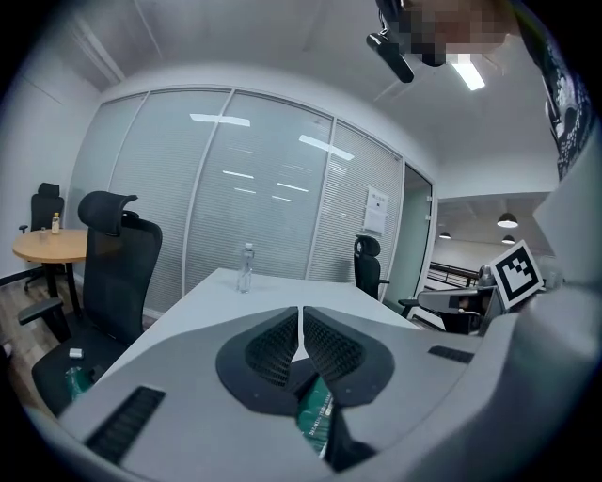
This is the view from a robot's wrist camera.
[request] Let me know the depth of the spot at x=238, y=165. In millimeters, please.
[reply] 1046mm
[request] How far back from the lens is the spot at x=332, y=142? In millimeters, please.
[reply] 1227mm
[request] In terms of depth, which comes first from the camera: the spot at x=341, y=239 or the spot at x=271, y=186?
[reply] the spot at x=271, y=186
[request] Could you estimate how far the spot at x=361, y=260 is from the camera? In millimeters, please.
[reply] 1062mm
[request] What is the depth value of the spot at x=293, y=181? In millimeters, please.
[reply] 1171mm
